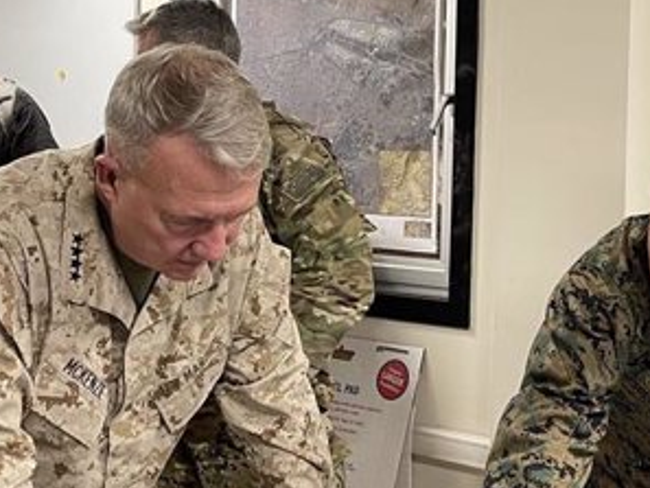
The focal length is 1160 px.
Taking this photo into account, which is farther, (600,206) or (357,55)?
(357,55)

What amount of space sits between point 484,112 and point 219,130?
1.94m

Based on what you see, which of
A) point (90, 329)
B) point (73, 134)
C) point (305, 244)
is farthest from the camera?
point (73, 134)

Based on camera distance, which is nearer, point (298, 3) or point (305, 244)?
point (305, 244)

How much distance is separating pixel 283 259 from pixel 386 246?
1777 mm

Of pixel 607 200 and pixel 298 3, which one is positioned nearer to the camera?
pixel 607 200

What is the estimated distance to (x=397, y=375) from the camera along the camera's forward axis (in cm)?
319

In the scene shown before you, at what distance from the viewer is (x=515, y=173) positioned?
110 inches

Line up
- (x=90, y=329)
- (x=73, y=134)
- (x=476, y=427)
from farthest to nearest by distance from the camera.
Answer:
(x=73, y=134), (x=476, y=427), (x=90, y=329)

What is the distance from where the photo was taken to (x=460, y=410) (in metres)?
3.09

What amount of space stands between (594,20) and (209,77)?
1686 millimetres

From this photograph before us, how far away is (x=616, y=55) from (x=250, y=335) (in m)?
1.47

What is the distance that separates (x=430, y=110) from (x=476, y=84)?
0.19 m

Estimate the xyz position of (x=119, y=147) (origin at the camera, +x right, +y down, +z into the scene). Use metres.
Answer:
(-0.20, -0.10, 1.18)

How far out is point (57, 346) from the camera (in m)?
1.25

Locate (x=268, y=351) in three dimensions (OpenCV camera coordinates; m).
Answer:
(-0.07, 0.13, 1.46)

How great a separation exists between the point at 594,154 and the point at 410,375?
0.86m

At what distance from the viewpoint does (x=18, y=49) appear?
433 cm

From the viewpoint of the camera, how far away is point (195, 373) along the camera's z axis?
138 cm

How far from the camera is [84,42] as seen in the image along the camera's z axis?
4083mm

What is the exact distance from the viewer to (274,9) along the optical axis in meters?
3.52

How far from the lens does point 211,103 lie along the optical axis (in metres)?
1.13

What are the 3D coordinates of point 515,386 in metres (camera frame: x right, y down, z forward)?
(0.47, 0.35, 2.83)
